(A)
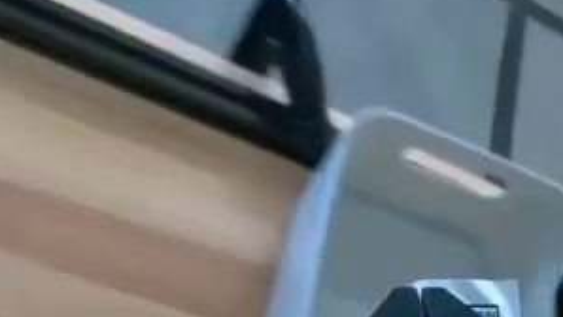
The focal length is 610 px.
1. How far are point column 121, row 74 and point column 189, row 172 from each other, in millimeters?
59 mm.
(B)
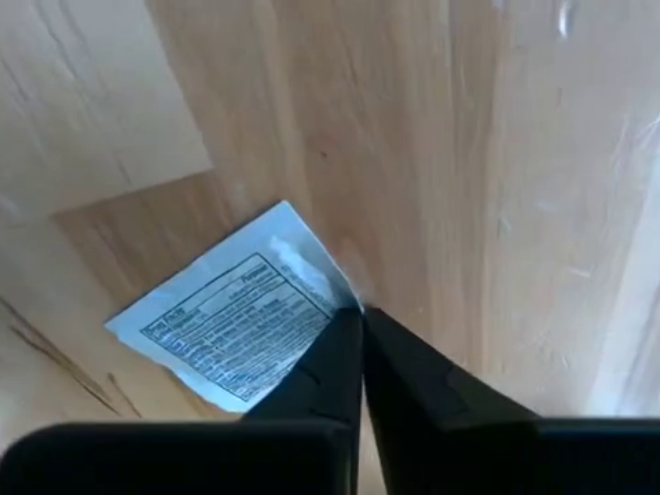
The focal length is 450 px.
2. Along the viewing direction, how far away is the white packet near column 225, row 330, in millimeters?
93 mm.
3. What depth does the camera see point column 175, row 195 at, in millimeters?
71 mm.
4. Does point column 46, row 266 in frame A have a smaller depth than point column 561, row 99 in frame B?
Nope.
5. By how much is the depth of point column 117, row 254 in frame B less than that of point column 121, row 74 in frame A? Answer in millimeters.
248 mm.
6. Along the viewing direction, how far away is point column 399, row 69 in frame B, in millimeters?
65 mm.
